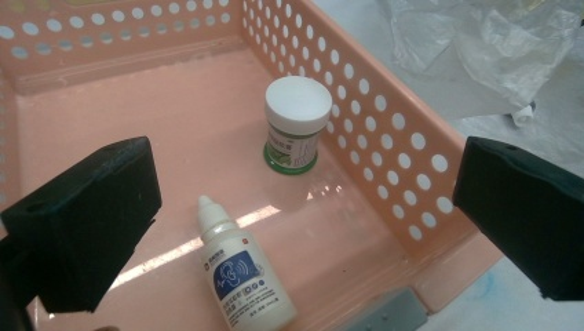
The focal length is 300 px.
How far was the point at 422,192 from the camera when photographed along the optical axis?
15.7cm

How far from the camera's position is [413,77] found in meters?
0.293

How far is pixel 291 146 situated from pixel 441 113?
0.526ft

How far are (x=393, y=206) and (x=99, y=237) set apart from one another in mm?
156

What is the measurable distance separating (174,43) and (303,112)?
17.8 centimetres

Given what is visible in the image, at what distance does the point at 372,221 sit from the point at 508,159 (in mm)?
130

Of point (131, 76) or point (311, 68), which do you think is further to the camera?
point (131, 76)

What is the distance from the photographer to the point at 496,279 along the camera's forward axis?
7.17 inches

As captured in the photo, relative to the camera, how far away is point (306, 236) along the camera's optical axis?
0.185 metres

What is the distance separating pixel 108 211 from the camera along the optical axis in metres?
0.063

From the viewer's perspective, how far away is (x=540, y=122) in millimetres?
273

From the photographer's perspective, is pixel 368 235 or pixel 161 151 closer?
pixel 368 235

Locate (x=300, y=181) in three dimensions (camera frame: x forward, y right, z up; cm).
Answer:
(20.8, 0.6, -1.1)

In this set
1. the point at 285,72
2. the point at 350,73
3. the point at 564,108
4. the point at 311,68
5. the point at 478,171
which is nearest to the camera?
the point at 478,171

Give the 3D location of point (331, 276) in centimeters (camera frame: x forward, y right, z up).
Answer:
(17.2, 2.2, -6.4)

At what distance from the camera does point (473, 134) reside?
255 millimetres

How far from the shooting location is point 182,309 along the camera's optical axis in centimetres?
15.5
